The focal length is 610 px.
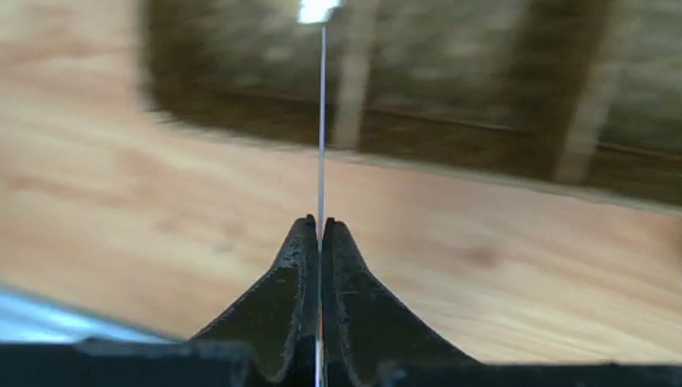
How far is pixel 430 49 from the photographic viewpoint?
0.268 meters

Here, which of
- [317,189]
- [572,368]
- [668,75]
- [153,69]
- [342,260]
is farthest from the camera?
[317,189]

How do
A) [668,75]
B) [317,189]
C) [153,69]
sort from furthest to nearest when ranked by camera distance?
[317,189] > [668,75] > [153,69]

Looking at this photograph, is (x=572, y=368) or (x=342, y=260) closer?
(x=572, y=368)

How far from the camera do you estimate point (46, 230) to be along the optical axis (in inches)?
13.38

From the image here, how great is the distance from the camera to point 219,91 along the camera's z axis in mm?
281

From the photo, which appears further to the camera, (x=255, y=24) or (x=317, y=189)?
(x=317, y=189)

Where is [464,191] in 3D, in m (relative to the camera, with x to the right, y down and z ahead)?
(0.061, -0.001, 0.301)

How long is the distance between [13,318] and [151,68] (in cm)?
23.6

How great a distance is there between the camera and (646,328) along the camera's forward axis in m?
0.329

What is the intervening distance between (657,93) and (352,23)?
13.8cm

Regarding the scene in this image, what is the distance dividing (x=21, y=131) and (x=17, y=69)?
34mm

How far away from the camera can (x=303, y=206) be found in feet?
1.033

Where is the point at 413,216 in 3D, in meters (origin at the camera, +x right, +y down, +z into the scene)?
(0.037, 0.011, 0.311)

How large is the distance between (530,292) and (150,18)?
23.3 cm

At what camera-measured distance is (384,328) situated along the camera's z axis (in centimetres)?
8.5

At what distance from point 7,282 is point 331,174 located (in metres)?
0.214

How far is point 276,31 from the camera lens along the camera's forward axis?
271mm

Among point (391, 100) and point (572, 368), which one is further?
point (391, 100)

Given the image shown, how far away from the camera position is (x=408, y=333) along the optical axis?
0.084 m

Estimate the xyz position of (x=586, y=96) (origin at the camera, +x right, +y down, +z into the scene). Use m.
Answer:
(0.098, -0.039, 0.243)

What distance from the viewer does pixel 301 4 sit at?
0.262 metres

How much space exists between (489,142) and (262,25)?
11.4 cm
